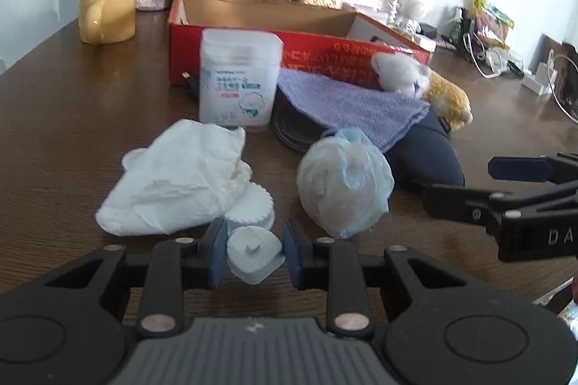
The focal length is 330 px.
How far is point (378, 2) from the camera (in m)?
0.768
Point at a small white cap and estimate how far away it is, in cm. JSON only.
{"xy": [254, 258], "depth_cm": 13.7}
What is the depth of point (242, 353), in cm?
5.1
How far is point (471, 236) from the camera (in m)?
0.215
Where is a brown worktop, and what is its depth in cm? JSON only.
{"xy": [28, 125], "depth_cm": 26.3}
